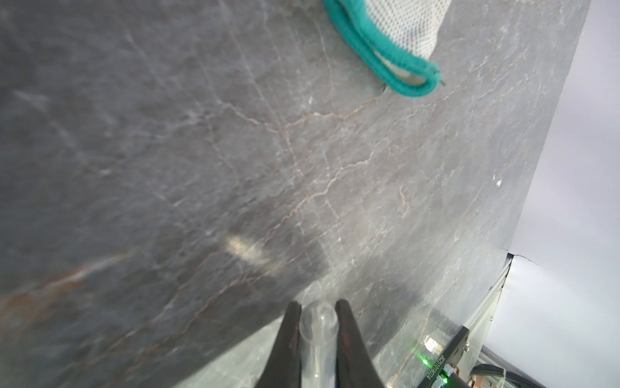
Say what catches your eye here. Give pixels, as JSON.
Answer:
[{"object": "clear test tube", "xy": [318, 324]}]

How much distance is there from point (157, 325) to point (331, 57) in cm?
10.1

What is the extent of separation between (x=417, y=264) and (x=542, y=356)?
0.618 meters

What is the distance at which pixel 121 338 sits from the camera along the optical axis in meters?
0.063

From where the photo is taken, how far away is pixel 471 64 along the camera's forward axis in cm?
13.8

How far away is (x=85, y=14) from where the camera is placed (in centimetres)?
4.3

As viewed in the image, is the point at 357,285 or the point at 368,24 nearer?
the point at 368,24

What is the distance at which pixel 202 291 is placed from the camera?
0.240ft

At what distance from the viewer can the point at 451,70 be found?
0.411 ft

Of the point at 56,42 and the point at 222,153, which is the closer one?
the point at 56,42

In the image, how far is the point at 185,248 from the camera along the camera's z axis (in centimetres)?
6.6

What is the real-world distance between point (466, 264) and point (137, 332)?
12.02 inches

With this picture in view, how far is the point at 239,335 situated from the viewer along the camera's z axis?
0.286ft

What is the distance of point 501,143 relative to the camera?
0.695ft

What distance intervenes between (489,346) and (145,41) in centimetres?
84.2

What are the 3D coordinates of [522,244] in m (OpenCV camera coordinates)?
(0.425, 0.101, 0.440)

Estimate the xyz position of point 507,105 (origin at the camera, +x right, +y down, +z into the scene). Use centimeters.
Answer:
(17.4, -7.2, 19.4)

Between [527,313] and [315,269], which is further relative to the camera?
[527,313]
